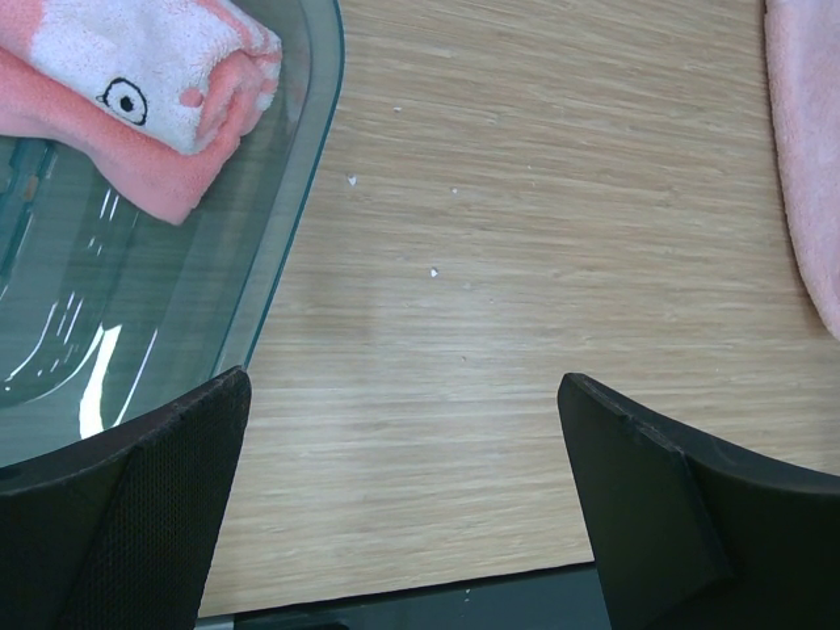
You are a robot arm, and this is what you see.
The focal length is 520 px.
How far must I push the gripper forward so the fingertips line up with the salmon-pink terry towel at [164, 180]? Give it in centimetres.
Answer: roughly 13.6 cm
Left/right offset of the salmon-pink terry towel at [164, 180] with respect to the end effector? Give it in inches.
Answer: 4.9 in left
